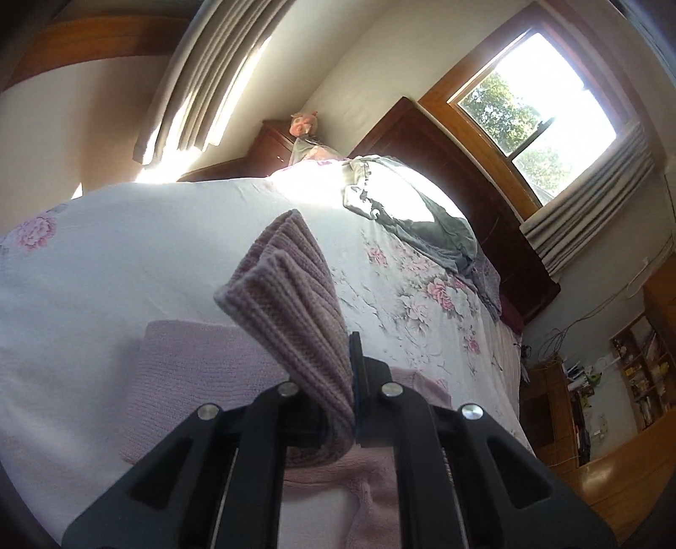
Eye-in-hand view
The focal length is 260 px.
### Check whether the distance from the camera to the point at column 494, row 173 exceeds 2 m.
No

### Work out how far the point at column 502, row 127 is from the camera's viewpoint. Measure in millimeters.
1306

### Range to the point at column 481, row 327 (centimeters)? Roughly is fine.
101

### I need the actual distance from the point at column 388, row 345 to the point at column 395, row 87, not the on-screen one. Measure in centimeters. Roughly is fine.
162

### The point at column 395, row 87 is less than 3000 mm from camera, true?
Yes

